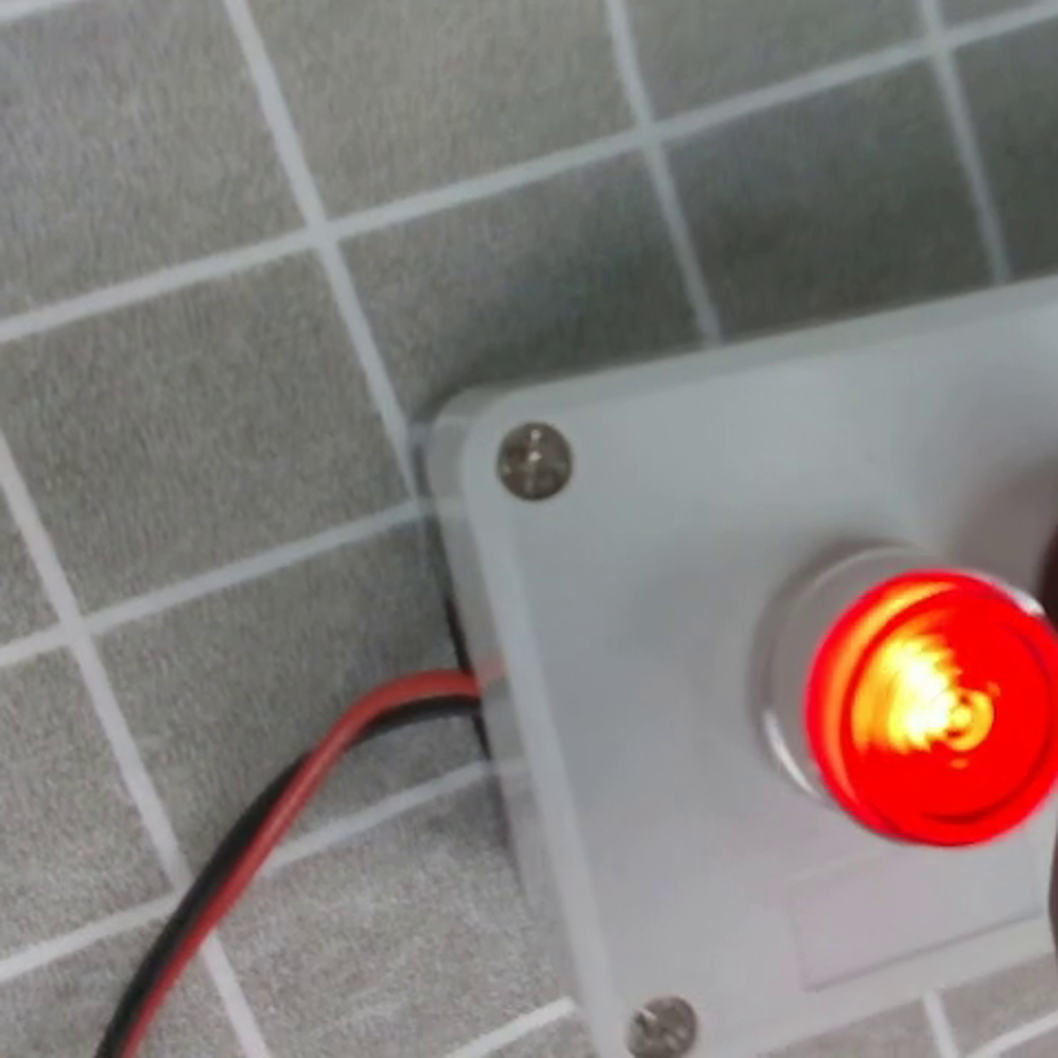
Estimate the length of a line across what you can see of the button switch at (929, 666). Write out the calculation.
Real size ≈ 2.3 cm
Opposite edges: (883, 831), (957, 572)
Size in the image = √((957 - 883)² + (831 - 572)²) = 269 px
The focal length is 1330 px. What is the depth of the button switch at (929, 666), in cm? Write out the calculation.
Depth = focal length · real size / size in the image = 1330 · 2.3 / 269 = 11.4 cm
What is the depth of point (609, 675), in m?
0.12
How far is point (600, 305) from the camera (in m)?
0.19
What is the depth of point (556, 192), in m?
0.18
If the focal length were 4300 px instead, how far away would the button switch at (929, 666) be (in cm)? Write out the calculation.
Depth = focal length · real size / size in the image = 4300 · 2.3 / 269 = 36.8 cm
